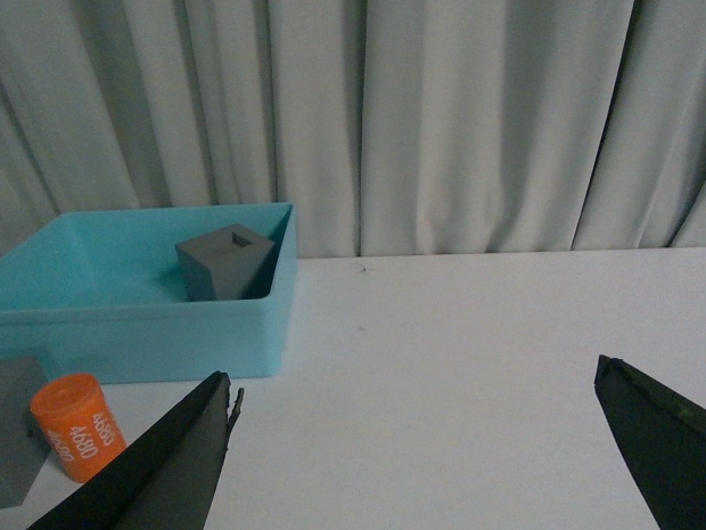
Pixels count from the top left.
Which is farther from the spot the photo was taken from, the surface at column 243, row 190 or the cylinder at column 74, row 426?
surface at column 243, row 190
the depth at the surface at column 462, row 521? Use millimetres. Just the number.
343
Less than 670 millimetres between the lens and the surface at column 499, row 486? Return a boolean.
true
